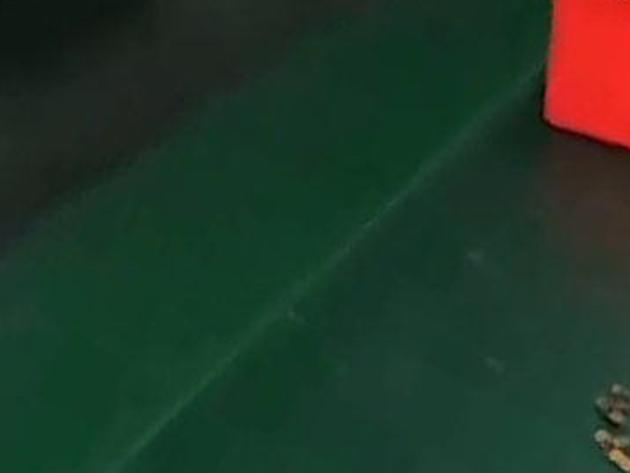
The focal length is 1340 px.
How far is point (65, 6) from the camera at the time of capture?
46.40 inches

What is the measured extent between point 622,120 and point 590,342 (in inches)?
4.43

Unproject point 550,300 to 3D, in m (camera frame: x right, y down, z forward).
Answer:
(0.077, 0.021, 0.433)

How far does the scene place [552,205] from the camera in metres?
0.475

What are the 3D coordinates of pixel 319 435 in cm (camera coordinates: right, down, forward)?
(0.1, 5.7, 39.0)

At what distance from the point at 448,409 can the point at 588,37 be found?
157 mm

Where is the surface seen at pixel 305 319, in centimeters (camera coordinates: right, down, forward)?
(-0.3, 2.6, 42.4)

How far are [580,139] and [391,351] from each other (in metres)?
0.143

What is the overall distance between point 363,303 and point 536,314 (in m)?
0.056

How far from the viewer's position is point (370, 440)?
389mm

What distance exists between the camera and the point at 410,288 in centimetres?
43.9

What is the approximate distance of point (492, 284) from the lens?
0.443 metres

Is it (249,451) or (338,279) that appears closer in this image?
(249,451)

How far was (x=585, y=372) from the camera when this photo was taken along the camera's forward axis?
402 mm

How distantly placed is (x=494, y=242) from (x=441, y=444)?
9.7 centimetres

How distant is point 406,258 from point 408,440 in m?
0.088

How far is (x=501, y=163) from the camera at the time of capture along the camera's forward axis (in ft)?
1.677

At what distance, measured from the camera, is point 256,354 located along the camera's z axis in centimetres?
41.1

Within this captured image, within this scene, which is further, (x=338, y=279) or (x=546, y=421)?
(x=338, y=279)

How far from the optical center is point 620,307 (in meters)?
0.427
